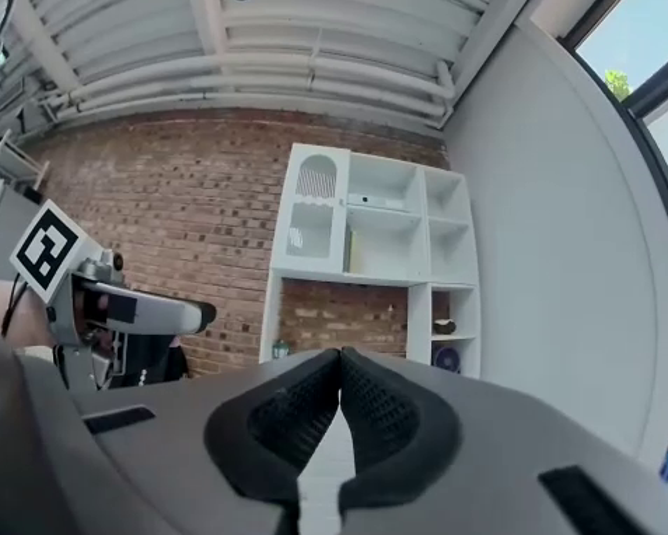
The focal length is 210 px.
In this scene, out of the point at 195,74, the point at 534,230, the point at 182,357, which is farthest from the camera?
the point at 195,74

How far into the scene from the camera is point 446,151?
1588 mm

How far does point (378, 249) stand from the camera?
1247 mm

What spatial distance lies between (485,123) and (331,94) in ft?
3.840

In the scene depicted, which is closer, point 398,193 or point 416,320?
point 416,320

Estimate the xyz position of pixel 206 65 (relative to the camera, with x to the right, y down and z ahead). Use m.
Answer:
(-0.940, -1.413, 0.972)

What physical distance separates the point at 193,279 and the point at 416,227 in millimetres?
1352

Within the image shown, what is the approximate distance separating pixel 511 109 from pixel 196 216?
6.945ft

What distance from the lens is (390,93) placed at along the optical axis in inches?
47.73

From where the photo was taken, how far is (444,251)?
4.088 feet

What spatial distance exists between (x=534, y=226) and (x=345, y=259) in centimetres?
96.7

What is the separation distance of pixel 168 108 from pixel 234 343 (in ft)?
6.966

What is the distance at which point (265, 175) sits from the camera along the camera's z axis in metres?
1.338

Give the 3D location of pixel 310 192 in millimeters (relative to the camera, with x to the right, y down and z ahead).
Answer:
(-118, -365, 984)

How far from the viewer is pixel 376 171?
3.815ft

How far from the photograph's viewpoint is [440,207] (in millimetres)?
1315

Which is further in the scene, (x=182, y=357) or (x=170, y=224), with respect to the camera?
(x=170, y=224)

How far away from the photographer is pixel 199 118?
4.470ft

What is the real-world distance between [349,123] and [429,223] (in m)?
1.132

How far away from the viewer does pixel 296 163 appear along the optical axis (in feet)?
3.274

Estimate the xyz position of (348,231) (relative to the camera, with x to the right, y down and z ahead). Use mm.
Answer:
(72, -182, 1065)

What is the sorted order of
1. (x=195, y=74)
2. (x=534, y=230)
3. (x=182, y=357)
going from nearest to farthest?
(x=534, y=230) < (x=182, y=357) < (x=195, y=74)

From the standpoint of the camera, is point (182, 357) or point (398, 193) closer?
point (182, 357)
